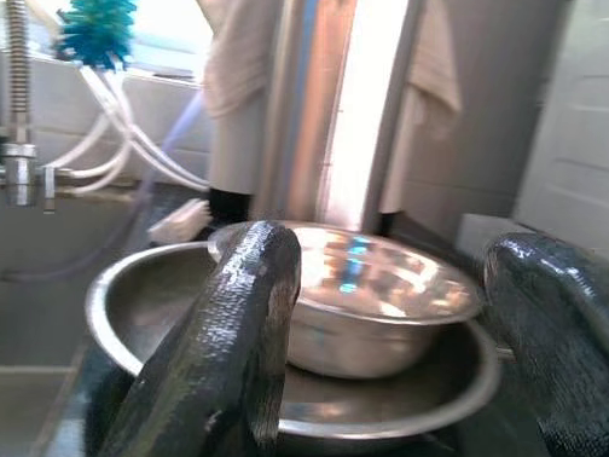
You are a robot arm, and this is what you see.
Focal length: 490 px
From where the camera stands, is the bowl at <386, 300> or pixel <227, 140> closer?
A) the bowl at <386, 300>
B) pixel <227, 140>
A
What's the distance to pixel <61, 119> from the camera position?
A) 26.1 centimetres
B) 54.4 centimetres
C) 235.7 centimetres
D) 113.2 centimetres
B
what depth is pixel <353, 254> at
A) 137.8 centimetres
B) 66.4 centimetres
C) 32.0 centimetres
C
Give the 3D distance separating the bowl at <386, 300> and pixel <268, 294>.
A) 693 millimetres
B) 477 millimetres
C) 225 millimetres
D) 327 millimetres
C
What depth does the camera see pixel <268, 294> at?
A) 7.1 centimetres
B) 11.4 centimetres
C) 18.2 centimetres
A
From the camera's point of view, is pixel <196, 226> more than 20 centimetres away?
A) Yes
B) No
A
